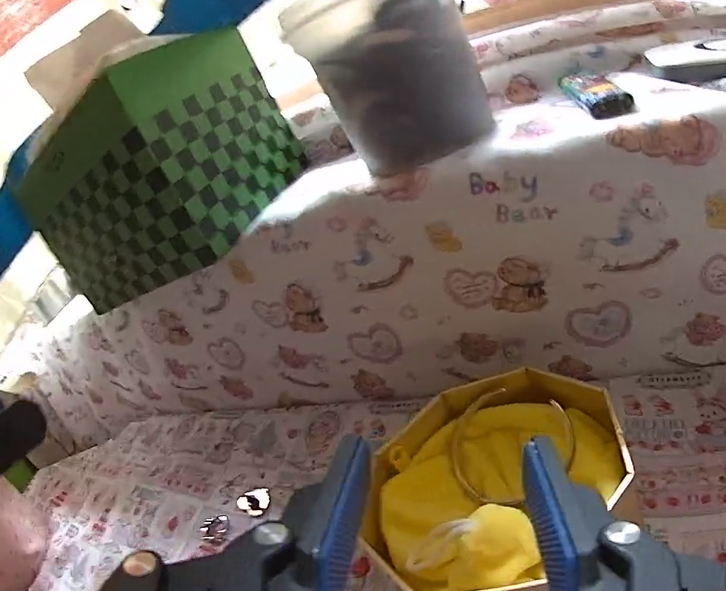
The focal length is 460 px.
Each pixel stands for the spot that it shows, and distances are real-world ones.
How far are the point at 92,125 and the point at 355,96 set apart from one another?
15.2 centimetres

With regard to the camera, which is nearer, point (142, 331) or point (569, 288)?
point (569, 288)

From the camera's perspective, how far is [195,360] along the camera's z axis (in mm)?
360

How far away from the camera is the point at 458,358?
0.263 metres

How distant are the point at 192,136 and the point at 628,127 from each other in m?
0.227

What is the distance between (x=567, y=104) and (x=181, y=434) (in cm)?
40.9

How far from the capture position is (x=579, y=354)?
23.1 centimetres

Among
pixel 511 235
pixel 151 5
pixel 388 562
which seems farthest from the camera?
pixel 151 5

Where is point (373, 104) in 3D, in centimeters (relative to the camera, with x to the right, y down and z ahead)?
(0.2, -9.3, 20.8)

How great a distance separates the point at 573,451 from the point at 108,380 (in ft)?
1.579

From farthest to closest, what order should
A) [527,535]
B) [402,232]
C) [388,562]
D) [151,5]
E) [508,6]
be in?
[151,5], [508,6], [402,232], [388,562], [527,535]

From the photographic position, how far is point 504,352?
24.9cm

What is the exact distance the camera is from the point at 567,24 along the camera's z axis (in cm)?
22.4

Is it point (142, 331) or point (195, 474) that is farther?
point (142, 331)

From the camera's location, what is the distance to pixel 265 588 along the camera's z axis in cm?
6.3

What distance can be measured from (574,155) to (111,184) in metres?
0.248

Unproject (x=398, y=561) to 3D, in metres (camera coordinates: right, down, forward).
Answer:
(0.011, 0.109, 0.164)

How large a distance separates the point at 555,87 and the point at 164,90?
23.0cm

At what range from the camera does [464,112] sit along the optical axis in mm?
208

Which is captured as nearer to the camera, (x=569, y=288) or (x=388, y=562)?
(x=388, y=562)

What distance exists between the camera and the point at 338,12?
179 mm

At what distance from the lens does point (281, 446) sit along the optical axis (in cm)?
31.7

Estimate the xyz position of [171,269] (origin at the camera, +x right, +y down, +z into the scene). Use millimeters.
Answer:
(-121, -18, 268)
